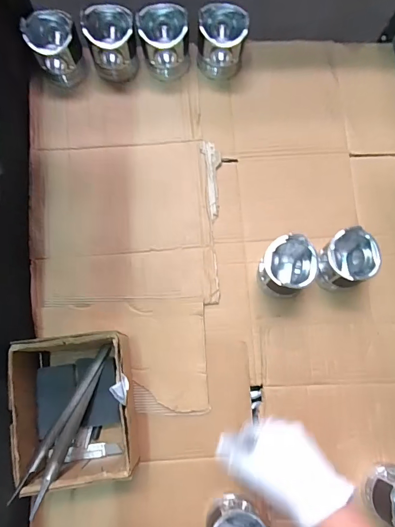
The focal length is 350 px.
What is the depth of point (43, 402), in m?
0.470
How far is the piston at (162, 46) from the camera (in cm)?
62.6
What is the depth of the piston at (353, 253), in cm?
57.5
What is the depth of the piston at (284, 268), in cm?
57.5
